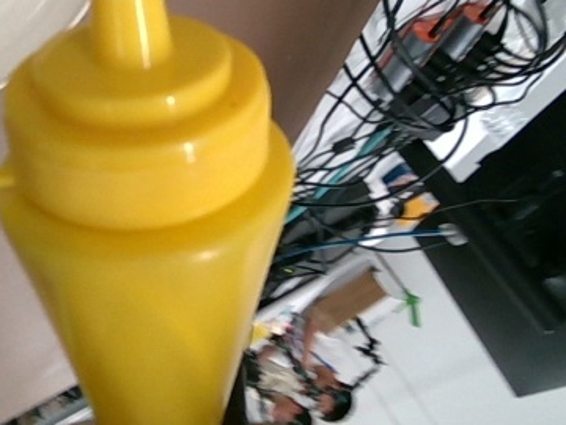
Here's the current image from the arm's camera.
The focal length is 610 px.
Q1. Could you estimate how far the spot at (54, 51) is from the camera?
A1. 75 millimeters

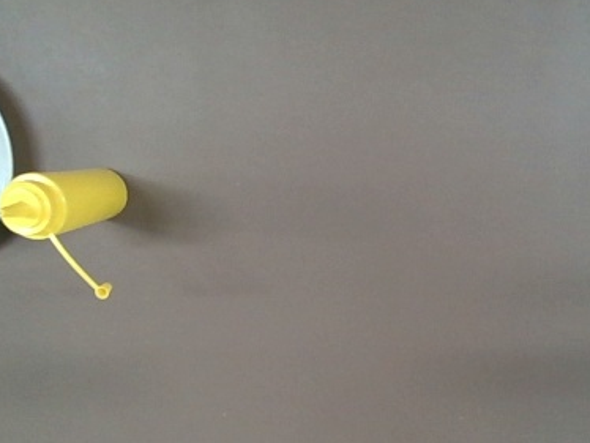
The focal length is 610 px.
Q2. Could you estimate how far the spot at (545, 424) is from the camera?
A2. 581 millimeters

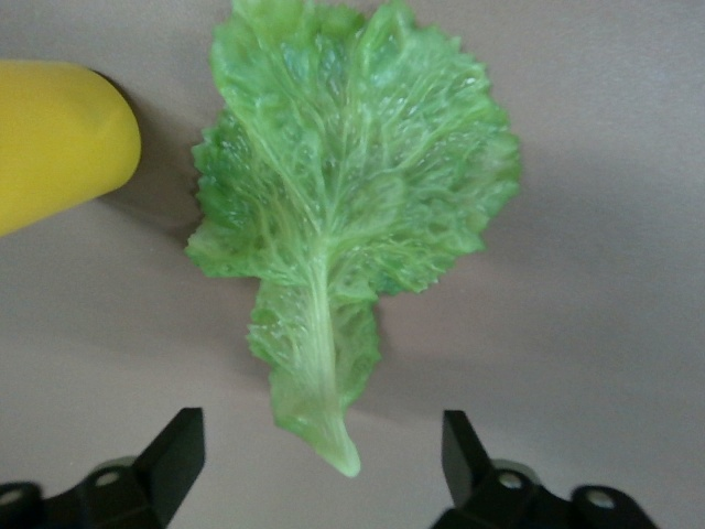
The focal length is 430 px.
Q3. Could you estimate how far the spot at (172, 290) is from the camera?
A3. 193 millimeters

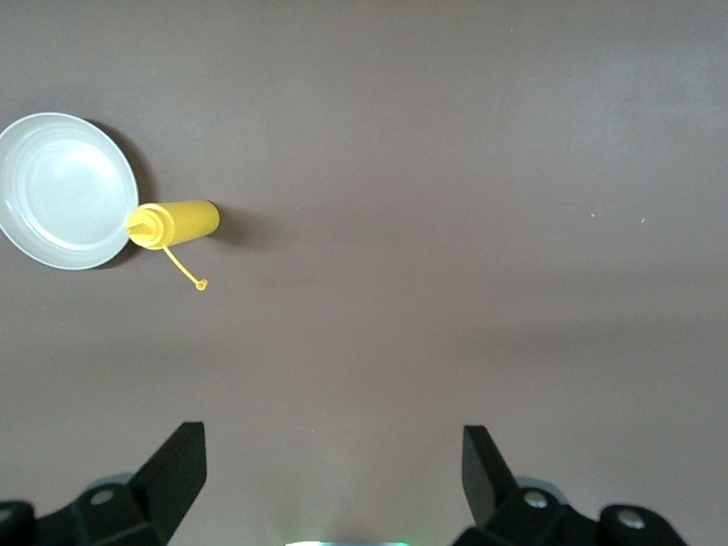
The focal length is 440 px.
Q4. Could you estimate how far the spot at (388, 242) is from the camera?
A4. 584 millimeters

